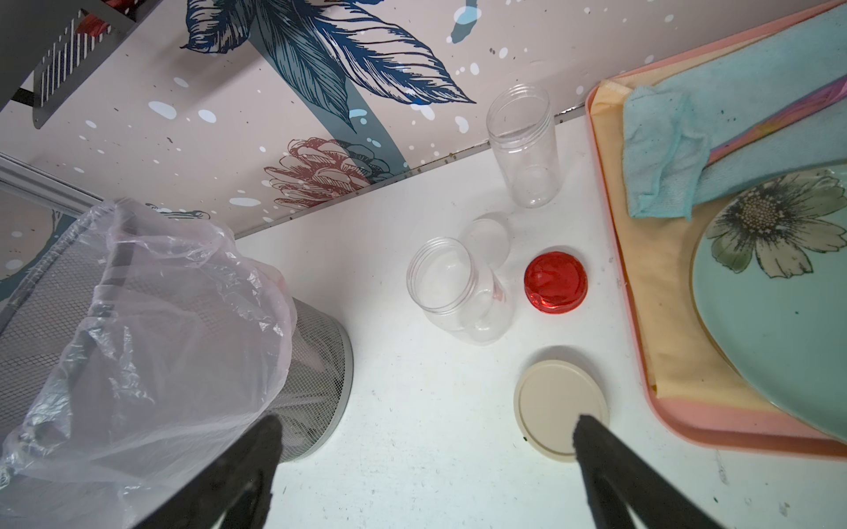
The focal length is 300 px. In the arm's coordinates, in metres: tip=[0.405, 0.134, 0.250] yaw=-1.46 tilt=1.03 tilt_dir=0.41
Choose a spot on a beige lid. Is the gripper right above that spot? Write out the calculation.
Beige lid: pixel (557, 393)
Spot straight below the gripper: (532, 435)
Gap right in the picture ≈ 0.028 m
Gap up in the picture ≈ 0.032 m
Picture right, in the arm's axes = (cos(yaw), sin(yaw)) = (cos(-1.46), sin(-1.46)) = (0.111, -0.994)
Picture up, in the arm's axes = (-sin(yaw), cos(yaw)) = (0.994, 0.111)
Move = gap right × picture right + gap up × picture up = 0.028 × (0.111, -0.994) + 0.032 × (0.994, 0.111) = (0.035, -0.024) m
Target = tip + move = (0.405, 0.134) + (0.035, -0.024) = (0.440, 0.110) m
Length of the move = √(0.035² + (-0.024)²) = 0.042 m
Lined up (within 0.02 m)? 0.042 ≥ 0.02, so no
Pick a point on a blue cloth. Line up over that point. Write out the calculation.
Blue cloth: pixel (683, 116)
Spot straight below the gripper: (532, 435)
Gap right in the picture ≈ 0.196 m
Gap up in the picture ≈ 0.271 m
Picture right, in the arm's axes = (cos(yaw), sin(yaw)) = (cos(-1.46), sin(-1.46)) = (0.111, -0.994)
Picture up, in the arm's axes = (-sin(yaw), cos(yaw)) = (0.994, 0.111)
Move = gap right × picture right + gap up × picture up = 0.196 × (0.111, -0.994) + 0.271 × (0.994, 0.111) = (0.291, -0.165) m
Target = tip + move = (0.405, 0.134) + (0.291, -0.165) = (0.696, -0.031) m
Length of the move = √(0.291² + (-0.165)²) = 0.335 m
Lined up to begin with (within 0.02 m)? 0.335 ≥ 0.02, so no
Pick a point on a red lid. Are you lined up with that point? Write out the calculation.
Red lid: pixel (554, 278)
Spot straight below the gripper: (532, 435)
Gap right in the picture ≈ 0.045 m
Gap up in the picture ≈ 0.139 m
Picture right, in the arm's axes = (cos(yaw), sin(yaw)) = (cos(-1.46), sin(-1.46)) = (0.111, -0.994)
Picture up, in the arm's axes = (-sin(yaw), cos(yaw)) = (0.994, 0.111)
Move = gap right × picture right + gap up × picture up = 0.045 × (0.111, -0.994) + 0.139 × (0.994, 0.111) = (0.143, -0.029) m
Target = tip + move = (0.405, 0.134) + (0.143, -0.029) = (0.548, 0.105) m
Length of the move = √(0.143² + (-0.029)²) = 0.146 m
Lined up (within 0.02 m)? 0.146 ≥ 0.02, so no
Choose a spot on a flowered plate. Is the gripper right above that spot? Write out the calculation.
Flowered plate: pixel (769, 269)
Spot straight below the gripper: (532, 435)
Gap right in the picture ≈ 0.205 m
Gap up in the picture ≈ 0.114 m
Picture right, in the arm's axes = (cos(yaw), sin(yaw)) = (cos(-1.46), sin(-1.46)) = (0.111, -0.994)
Picture up, in the arm's axes = (-sin(yaw), cos(yaw)) = (0.994, 0.111)
Move = gap right × picture right + gap up × picture up = 0.205 × (0.111, -0.994) + 0.114 × (0.994, 0.111) = (0.136, -0.191) m
Target = tip + move = (0.405, 0.134) + (0.136, -0.191) = (0.541, -0.057) m
Length of the move = √(0.136² + (-0.191)²) = 0.234 m
Lined up (within 0.02 m)? 0.234 ≥ 0.02, so no
